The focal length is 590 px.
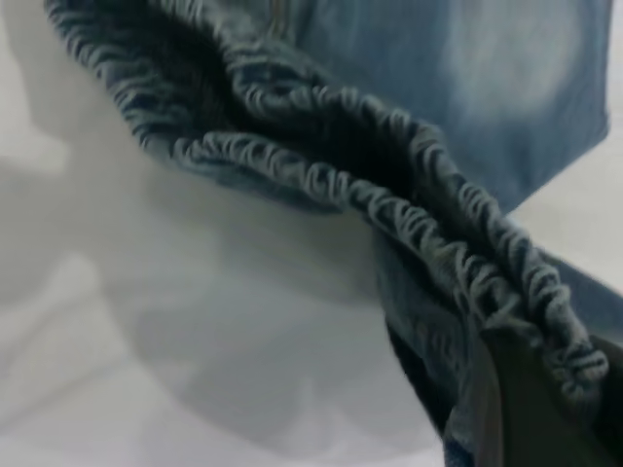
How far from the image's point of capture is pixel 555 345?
119mm

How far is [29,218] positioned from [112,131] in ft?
0.160

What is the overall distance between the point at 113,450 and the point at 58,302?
80 millimetres

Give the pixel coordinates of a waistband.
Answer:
(428, 234)

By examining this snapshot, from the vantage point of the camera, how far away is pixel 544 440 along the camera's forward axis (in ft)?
0.284

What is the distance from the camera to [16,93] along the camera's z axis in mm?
231

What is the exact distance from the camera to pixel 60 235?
0.252m

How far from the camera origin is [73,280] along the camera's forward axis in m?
0.259

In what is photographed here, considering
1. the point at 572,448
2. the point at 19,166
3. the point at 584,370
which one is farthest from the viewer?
the point at 19,166

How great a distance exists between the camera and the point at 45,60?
0.768 feet

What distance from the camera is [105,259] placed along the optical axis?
0.870ft

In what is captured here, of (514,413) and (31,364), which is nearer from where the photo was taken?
(514,413)

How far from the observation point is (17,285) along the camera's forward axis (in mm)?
248

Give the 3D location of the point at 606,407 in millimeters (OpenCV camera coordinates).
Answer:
(47, 27, 99)

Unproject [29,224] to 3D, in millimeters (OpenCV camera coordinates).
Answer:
(-117, -7, 244)

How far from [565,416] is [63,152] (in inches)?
8.55

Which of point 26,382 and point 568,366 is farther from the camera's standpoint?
point 26,382

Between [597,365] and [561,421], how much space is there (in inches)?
0.87
